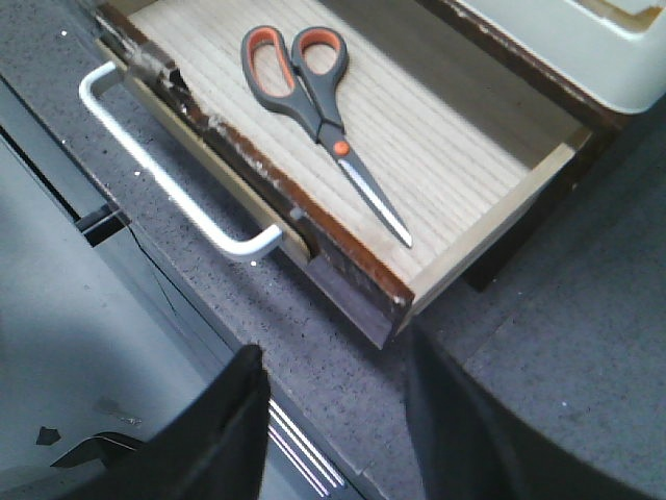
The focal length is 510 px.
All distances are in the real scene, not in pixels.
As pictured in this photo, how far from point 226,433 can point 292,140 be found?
27.9 centimetres

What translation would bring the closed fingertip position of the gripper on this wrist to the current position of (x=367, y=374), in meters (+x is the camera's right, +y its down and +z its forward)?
(0.026, 0.072, 0.273)

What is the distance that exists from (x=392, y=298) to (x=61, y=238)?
1.411m

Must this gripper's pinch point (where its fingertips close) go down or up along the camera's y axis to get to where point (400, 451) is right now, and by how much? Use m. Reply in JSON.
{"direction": "down", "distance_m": 0.119}

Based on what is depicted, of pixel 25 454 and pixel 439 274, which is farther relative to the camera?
pixel 25 454

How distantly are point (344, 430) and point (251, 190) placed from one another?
0.196 metres

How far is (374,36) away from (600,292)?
28.1cm

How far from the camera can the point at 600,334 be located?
0.418 m

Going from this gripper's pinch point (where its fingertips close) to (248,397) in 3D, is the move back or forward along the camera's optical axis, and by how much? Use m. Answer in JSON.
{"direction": "back", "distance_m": 0.025}

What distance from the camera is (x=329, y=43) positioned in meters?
0.378

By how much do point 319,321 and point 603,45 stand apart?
0.265 metres

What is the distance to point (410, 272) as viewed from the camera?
11.76 inches

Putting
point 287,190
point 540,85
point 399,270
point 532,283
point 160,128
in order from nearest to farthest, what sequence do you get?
1. point 287,190
2. point 540,85
3. point 399,270
4. point 532,283
5. point 160,128

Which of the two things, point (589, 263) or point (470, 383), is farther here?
point (589, 263)

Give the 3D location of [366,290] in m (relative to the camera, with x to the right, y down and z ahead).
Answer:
(0.017, 0.024, 0.238)

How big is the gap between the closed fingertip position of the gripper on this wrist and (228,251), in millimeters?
164

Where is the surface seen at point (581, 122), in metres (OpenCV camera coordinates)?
(0.128, -0.059, 0.262)

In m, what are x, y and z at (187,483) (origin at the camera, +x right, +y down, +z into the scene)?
(-0.018, 0.031, 0.064)

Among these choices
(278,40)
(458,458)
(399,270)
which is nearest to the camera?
(458,458)

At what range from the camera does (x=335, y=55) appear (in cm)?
37.8

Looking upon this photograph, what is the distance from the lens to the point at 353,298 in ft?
0.870

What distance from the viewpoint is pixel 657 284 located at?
0.443m

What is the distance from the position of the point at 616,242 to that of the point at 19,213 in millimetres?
1485

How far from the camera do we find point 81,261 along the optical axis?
1.380 meters

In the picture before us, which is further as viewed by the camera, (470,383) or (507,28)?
(507,28)

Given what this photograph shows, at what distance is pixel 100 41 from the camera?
1.037 feet

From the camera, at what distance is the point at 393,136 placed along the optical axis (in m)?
0.346
